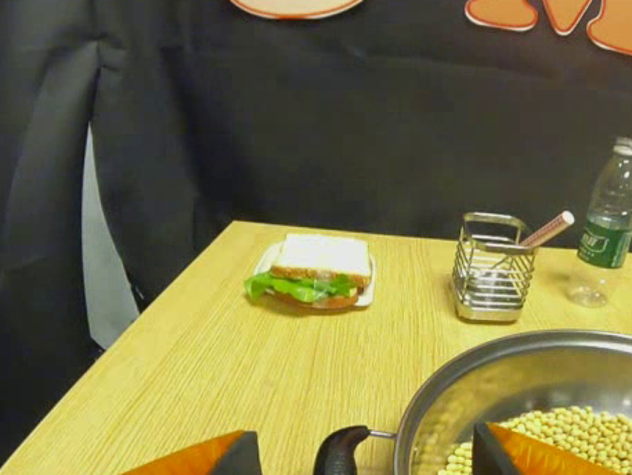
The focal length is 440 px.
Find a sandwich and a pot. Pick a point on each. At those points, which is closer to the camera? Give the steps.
Sandwich: pixel (318, 272), depth ≈ 45.0 cm
Pot: pixel (546, 369), depth ≈ 29.5 cm
Comparison: 29.5 < 45.0
Closer to the camera: pot
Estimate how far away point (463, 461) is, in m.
0.251
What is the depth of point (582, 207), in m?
0.748
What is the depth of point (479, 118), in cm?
70.4
